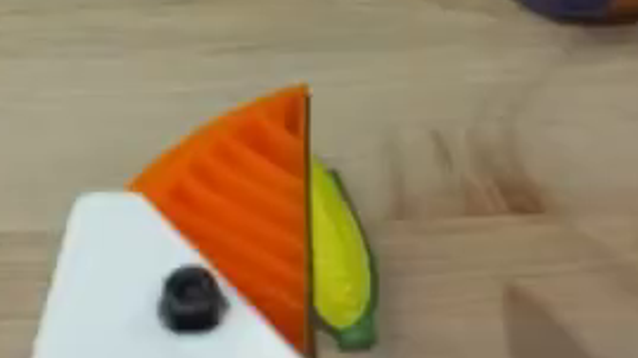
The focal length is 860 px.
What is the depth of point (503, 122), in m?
0.45
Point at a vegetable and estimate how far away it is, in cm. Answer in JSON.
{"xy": [342, 257], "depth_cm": 37.1}
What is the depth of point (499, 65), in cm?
46.2
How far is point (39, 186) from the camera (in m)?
0.42
